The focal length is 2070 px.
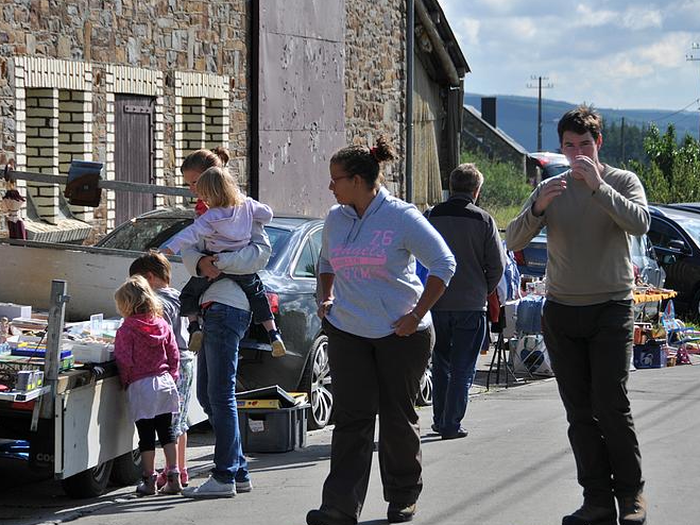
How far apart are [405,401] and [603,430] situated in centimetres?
109

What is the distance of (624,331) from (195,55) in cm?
1863

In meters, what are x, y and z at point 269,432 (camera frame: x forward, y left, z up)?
(13.77, 0.54, -1.13)

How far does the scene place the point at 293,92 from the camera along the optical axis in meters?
32.2

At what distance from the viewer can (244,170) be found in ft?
99.1

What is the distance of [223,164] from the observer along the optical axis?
40.6 ft

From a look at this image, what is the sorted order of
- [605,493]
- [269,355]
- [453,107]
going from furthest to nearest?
[453,107] > [269,355] > [605,493]

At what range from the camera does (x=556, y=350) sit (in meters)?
9.86

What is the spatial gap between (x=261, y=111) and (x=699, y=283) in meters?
6.85

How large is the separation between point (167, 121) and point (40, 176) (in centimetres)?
1311

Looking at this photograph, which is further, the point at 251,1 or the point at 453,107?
the point at 453,107

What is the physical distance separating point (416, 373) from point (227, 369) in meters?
1.46

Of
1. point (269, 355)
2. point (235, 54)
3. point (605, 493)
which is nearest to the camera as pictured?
point (605, 493)

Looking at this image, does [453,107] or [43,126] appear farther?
[453,107]

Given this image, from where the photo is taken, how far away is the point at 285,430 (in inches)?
543

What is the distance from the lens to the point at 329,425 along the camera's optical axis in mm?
15998

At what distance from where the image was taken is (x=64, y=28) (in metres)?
23.0

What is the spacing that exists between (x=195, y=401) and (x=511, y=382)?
8.17 metres

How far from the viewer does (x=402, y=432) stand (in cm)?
1024

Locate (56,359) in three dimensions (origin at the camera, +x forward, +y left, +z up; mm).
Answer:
(10366, 1469, -487)

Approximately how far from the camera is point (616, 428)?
376 inches

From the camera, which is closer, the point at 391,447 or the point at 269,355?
the point at 391,447

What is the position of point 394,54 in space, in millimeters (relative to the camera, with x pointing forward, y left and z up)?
(38657, -833, 3877)
